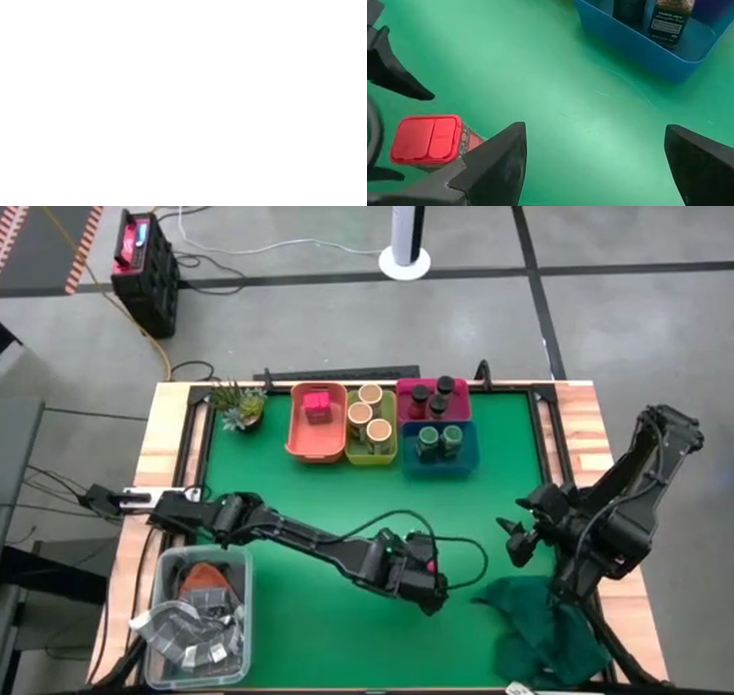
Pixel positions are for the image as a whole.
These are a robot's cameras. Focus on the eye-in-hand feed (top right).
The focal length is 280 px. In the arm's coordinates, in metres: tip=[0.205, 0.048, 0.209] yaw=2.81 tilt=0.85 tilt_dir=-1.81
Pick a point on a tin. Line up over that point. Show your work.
Tin: pixel (427, 139)
Going straight down, the gripper lands at: (605, 197)
Gap right in the image ≈ -0.165 m
Gap up in the image ≈ 0.043 m
Image right, in the arm's axes = (cos(yaw), sin(yaw)) = (cos(2.81), sin(2.81)) = (-0.946, 0.326)
Image up, in the arm's axes = (-sin(yaw), cos(yaw)) = (-0.326, -0.946)
Move = gap right × image right + gap up × image up = -0.165 × (-0.946, 0.326) + 0.043 × (-0.326, -0.946) = (0.142, -0.094) m
Target = tip + move = (0.205, 0.048) + (0.142, -0.094) = (0.347, -0.046) m
Length of the move = √(0.142² + (-0.094)²) = 0.170 m
Lined up to begin with (within 0.02 m)? 0.170 ≥ 0.02, so no
